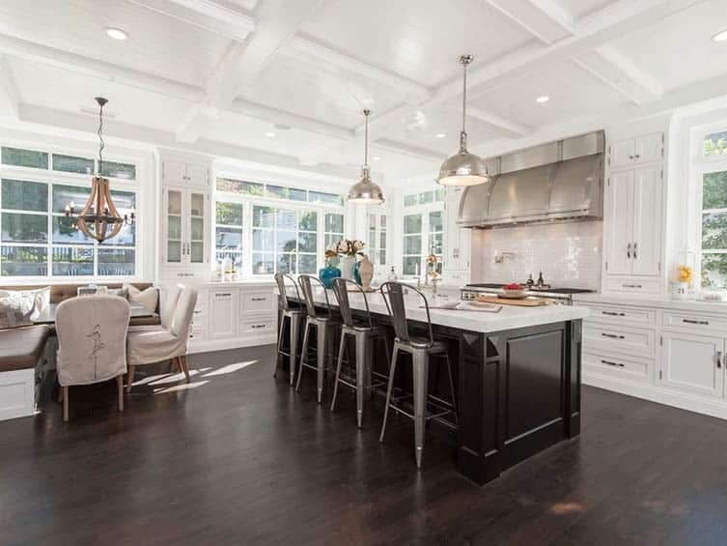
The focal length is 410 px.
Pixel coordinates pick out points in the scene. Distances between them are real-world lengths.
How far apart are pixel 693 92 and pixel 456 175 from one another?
8.70ft

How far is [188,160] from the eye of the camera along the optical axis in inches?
225

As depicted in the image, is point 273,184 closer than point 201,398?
No

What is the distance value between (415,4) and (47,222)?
513cm

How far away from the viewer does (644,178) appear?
165 inches

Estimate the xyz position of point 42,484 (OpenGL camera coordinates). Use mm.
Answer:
(-1753, -1156, -2240)

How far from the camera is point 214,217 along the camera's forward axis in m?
6.36

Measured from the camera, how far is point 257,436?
2.91 m

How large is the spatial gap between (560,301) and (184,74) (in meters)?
4.42

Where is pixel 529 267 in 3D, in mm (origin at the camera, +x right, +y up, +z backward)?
(2268, 80, -5591)

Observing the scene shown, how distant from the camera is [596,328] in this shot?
14.0 ft

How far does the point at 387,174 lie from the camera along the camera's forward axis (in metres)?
7.71

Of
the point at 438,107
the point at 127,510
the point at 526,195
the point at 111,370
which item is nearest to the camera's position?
the point at 127,510

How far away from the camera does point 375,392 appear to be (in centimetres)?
365

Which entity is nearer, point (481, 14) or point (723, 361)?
point (481, 14)

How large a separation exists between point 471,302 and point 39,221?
5.39m

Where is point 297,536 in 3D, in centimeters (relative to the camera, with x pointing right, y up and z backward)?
(-30, -119, -185)

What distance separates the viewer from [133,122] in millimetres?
5042

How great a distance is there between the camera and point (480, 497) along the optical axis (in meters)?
2.18

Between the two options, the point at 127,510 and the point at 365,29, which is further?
the point at 365,29

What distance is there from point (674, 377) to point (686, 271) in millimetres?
1037

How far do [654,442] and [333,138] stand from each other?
4.49 meters

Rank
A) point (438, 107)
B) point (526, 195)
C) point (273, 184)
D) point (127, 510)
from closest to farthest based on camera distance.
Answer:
1. point (127, 510)
2. point (438, 107)
3. point (526, 195)
4. point (273, 184)
